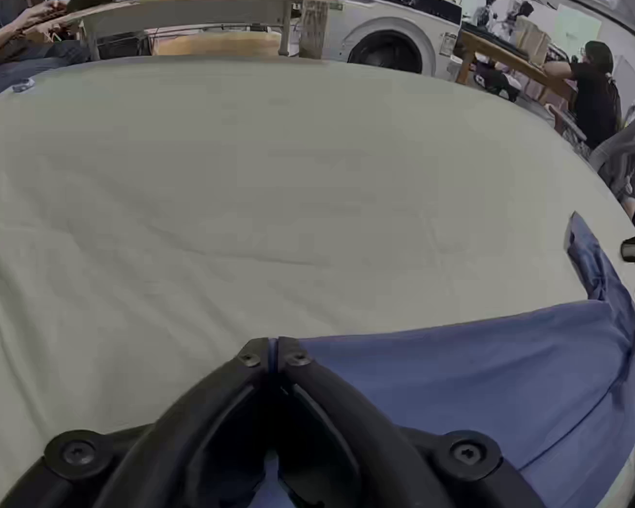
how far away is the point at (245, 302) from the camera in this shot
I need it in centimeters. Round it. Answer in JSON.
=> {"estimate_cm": 19}
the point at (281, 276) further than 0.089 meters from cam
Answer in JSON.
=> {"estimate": true}
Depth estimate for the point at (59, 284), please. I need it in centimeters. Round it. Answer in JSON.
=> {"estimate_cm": 15}
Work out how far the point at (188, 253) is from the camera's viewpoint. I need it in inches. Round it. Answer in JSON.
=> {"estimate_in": 8}
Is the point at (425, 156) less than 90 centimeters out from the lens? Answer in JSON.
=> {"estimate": true}
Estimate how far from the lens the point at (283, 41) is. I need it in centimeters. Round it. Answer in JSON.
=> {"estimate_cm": 82}
